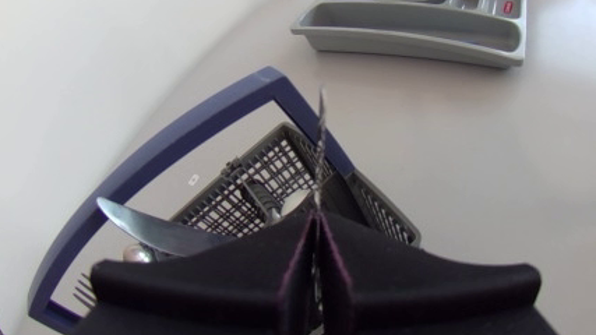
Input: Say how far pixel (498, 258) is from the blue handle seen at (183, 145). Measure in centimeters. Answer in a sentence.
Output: My estimate is 26.0 centimeters.
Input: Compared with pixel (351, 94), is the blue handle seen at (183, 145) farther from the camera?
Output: No.
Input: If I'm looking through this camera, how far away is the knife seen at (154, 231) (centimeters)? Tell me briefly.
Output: 13.1 centimeters.
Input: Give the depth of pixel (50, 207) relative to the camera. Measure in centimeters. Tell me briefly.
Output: Close to 50.5 centimeters.
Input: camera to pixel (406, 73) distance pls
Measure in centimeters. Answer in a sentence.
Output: The depth is 39.9 centimeters.
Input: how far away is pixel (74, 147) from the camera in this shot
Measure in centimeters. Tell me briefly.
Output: About 52.6 centimeters.
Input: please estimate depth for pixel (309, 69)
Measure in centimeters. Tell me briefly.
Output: About 49.5 centimeters.
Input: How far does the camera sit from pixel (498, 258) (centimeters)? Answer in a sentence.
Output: It's 22.8 centimeters away.
